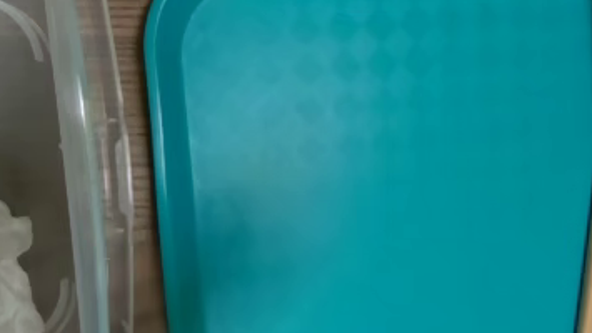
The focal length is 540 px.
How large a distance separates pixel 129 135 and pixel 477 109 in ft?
0.54

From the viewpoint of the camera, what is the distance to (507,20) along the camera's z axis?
274 millimetres

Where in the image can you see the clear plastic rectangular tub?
[85,150]

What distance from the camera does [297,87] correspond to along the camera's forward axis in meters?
0.25

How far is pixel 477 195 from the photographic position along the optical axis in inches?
10.78

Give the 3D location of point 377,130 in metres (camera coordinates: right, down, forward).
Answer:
(0.037, -0.016, 0.259)

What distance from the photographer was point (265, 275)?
24.7 cm

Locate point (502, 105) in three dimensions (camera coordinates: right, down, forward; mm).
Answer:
(99, -29, 275)

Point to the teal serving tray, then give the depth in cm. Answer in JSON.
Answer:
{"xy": [379, 200], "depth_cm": 26.0}

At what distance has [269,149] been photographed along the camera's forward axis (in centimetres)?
24.5

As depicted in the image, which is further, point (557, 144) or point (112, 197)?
point (557, 144)

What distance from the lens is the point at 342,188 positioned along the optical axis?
255mm

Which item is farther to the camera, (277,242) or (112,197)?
(277,242)

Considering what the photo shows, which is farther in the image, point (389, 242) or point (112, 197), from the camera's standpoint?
point (389, 242)

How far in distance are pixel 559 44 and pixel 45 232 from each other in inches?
10.13

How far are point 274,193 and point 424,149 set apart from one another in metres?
0.08

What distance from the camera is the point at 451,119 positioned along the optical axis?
0.27 m

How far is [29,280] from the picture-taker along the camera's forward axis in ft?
0.70

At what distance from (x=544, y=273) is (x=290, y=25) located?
17.9cm
